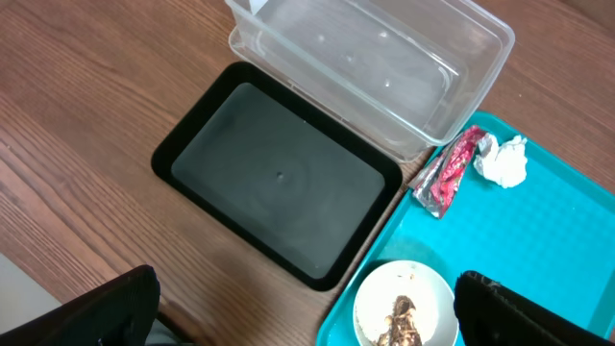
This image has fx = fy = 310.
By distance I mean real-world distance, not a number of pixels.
- line length the spot at pixel column 306, row 25 to the spot at pixel column 36, row 66: 38 cm.
- lens-to-spot at pixel column 237, row 216 distance: 40 cm.
- the spot at pixel column 545, row 168 camera depth: 44 cm.
